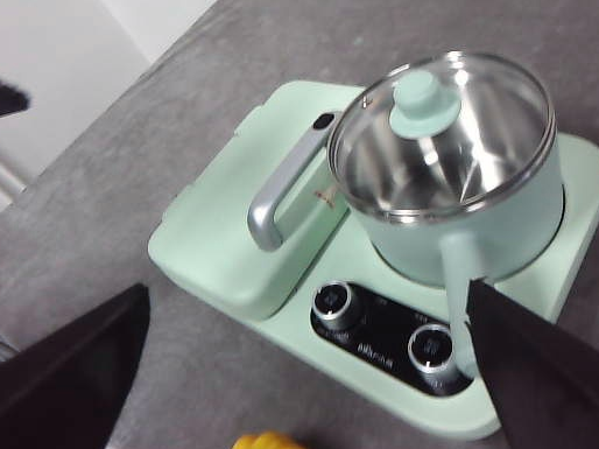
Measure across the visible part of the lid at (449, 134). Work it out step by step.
Physical size ≈ 15.3 cm
Endpoints: (331, 170), (550, 104)
Size in pixels = sqrt((550 - 331)^2 + (170 - 104)^2) = 229 px
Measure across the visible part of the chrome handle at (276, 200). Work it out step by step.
Physical size ≈ 11.0 cm
Endpoints: (257, 244), (309, 128)
Size in pixels = sqrt((309 - 257)^2 + (244 - 128)^2) = 127 px
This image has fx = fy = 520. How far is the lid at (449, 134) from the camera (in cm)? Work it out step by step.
Distance from the camera = focal length * physical size / size in pixels = 520 * 15.3 / 229 = 34.7 cm
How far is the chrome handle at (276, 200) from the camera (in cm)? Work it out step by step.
Distance from the camera = focal length * physical size / size in pixels = 520 * 11.0 / 127 = 45.0 cm
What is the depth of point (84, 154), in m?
0.87
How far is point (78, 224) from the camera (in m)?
0.74
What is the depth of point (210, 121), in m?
0.78
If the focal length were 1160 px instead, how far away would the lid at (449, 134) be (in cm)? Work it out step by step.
Distance from the camera = focal length * physical size / size in pixels = 1160 * 15.3 / 229 = 77.5 cm
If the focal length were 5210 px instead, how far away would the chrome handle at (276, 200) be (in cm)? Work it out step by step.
Distance from the camera = focal length * physical size / size in pixels = 5210 * 11.0 / 127 = 451.3 cm
